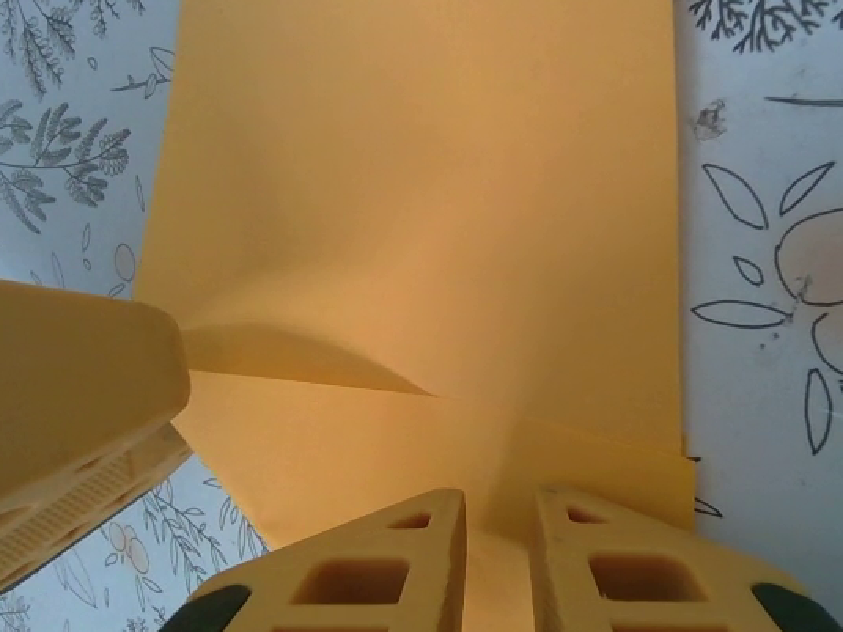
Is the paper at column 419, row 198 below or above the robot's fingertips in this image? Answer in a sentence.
The paper at column 419, row 198 appears above the robot's fingertips in the image.
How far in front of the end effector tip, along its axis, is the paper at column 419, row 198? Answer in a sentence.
Measured along the approach axis, the fingertips are short of the paper at column 419, row 198 by 0.03m.
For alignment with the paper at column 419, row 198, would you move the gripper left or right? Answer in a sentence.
Relative to the gripper, the paper at column 419, row 198 is on the left.
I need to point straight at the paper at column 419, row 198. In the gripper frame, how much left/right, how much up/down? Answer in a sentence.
Aligning the claw with the paper at column 419, row 198 in gripper coordinates takes 0.01m left and 0.04m up.
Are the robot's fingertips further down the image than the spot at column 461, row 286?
Yes.
